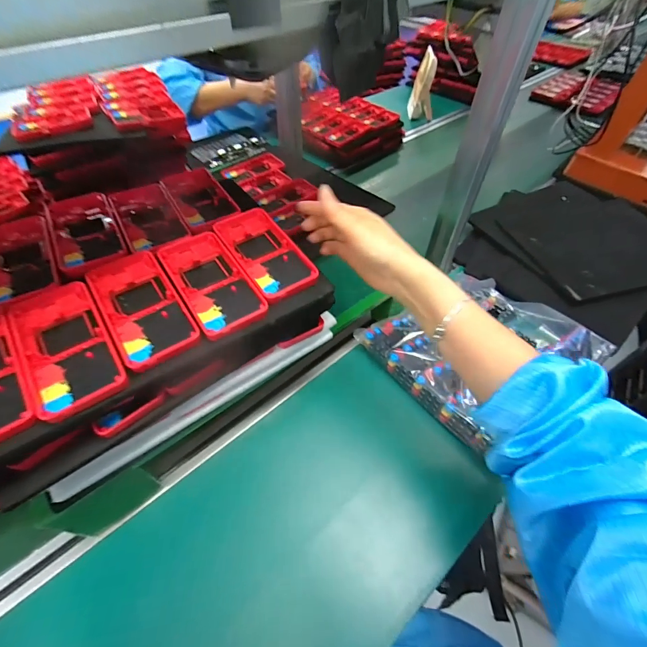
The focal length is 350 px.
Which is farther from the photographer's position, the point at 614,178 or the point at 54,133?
the point at 614,178

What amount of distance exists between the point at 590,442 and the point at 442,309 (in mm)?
161

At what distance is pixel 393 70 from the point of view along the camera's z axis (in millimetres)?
1801

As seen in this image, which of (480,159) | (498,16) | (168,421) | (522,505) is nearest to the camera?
(522,505)

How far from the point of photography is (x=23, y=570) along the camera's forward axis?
0.40 metres

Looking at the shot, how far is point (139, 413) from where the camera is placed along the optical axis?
315 millimetres

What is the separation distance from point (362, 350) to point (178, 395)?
0.33m

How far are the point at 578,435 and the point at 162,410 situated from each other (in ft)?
1.20

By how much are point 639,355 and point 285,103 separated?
992 mm

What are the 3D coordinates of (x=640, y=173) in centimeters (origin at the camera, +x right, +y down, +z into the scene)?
(83.5, -39.4, 91.4)

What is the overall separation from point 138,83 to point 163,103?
0.16 metres

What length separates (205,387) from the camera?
359 mm

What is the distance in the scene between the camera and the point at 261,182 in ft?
2.33

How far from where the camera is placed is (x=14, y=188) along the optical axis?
68.9 centimetres

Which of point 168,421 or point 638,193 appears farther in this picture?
point 638,193

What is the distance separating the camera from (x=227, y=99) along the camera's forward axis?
105.2cm

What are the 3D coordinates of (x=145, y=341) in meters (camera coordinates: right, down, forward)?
(-0.154, 0.016, 0.300)

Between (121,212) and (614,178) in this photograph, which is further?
(614,178)

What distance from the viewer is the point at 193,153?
1020 mm

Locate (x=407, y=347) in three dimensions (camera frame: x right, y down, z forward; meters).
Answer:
(0.136, 0.039, 0.564)

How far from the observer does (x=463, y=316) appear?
0.34m

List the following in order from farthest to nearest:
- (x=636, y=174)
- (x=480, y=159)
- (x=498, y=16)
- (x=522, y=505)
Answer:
(x=636, y=174) → (x=480, y=159) → (x=498, y=16) → (x=522, y=505)

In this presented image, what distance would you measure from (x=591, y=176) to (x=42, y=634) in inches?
54.89
